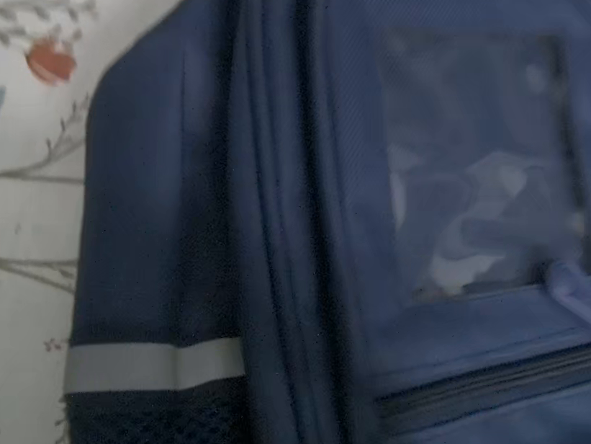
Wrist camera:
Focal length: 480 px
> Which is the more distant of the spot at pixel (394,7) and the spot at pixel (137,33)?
That's the spot at pixel (137,33).
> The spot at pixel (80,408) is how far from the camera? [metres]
Close to 0.112 m.
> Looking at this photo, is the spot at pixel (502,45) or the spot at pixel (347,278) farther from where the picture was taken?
It's the spot at pixel (502,45).
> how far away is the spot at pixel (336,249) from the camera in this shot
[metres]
I'd estimate 0.125 m.
